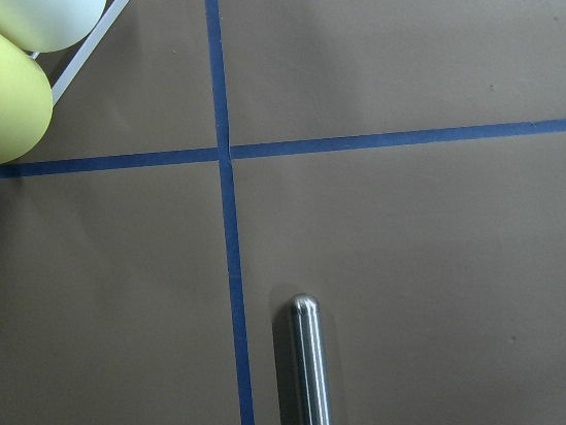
Checking: how far is point x=224, y=171 from point x=274, y=252 in cm? Tell me briefly.
=> I'd say 7.1 cm.
depth from camera for point x=434, y=336
Use cm. Tell me briefly.
=> Roughly 36.2 cm.
Depth of point x=490, y=240 from the viewer in cm? Tell me briefly.
=> 36.0 cm from the camera.
